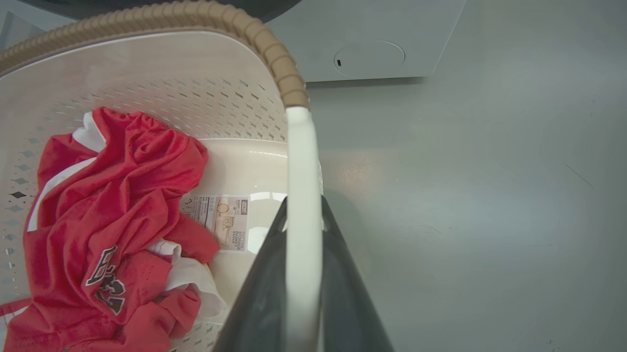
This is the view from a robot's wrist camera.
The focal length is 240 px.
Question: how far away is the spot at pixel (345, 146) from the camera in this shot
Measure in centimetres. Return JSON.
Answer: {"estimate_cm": 31.0}

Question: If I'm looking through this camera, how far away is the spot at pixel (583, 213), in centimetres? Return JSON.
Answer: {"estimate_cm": 25.0}

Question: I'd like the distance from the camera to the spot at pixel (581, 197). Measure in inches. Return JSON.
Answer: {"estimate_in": 10.0}

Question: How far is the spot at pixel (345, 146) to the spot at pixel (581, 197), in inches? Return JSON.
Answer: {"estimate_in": 10.7}

